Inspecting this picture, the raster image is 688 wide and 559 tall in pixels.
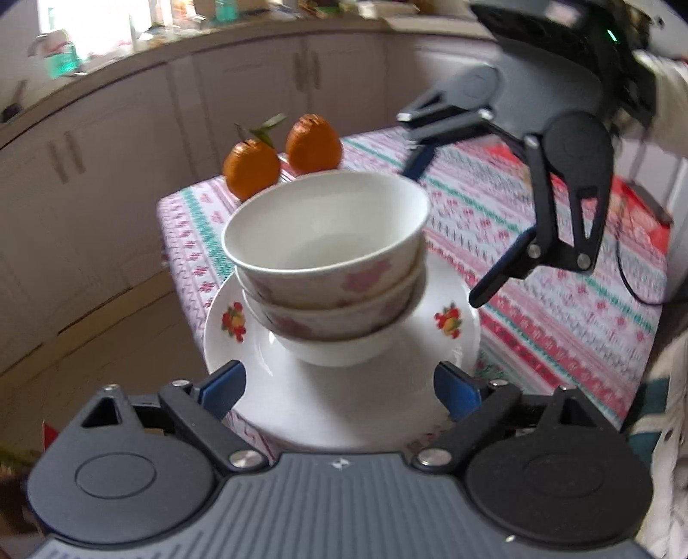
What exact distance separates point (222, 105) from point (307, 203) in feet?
3.06

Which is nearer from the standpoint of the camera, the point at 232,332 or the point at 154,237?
the point at 232,332

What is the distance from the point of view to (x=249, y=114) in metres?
0.92

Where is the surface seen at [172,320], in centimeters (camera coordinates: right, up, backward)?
(-59.8, -11.1, -102.1)

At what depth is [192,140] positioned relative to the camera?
857 millimetres

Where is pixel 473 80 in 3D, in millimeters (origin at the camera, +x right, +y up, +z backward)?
(88, 140, -168)

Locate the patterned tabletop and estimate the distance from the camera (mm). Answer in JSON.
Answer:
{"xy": [559, 310], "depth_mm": 253}

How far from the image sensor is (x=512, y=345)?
0.23 metres

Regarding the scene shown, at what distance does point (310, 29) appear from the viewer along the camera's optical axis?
81.0 centimetres

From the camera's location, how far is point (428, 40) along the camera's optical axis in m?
0.87

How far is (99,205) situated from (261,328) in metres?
0.92

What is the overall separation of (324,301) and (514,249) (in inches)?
3.98

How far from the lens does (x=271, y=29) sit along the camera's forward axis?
0.74m

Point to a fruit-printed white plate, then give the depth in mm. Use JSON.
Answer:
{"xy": [344, 387], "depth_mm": 198}

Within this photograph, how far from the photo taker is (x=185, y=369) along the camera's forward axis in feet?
2.92

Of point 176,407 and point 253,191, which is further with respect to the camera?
point 253,191

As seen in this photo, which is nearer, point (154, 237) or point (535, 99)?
point (535, 99)

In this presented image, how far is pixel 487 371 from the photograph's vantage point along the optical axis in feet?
0.72

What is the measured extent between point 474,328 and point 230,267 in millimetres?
240
